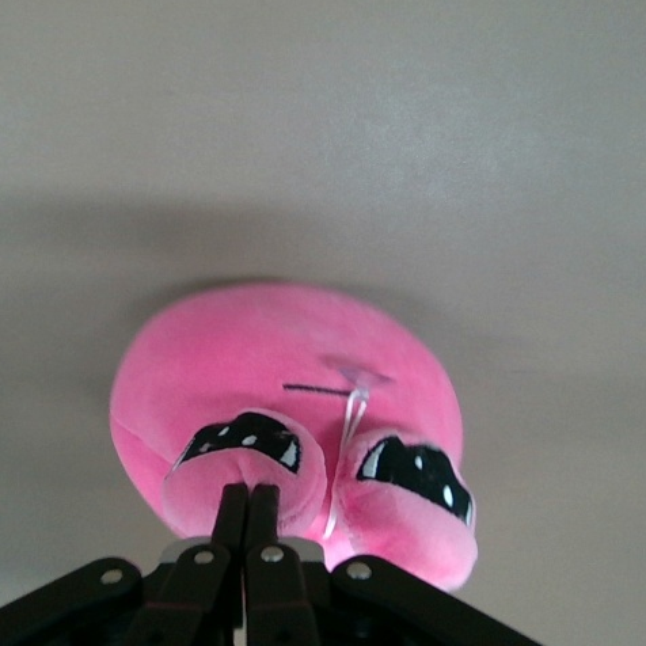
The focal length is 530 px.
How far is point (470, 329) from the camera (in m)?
0.344
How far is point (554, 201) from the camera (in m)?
0.321
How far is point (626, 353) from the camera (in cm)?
34.6
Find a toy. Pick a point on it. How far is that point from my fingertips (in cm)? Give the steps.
Where the fingertips would meet: at (250, 513), depth ≈ 16.4 cm
Toy: at (289, 387), depth ≈ 24.4 cm
Forward = object depth - fingertip depth = 24.4 - 16.4 = 8.0 cm
Right of the fingertips ≈ 1.3 cm
Down from the fingertips ≈ -3.0 cm
Total distance = sqrt(forward^2 + right^2 + down^2) = sqrt(8.0^2 + 1.3^2 + (-3.0)^2) = 8.6 cm
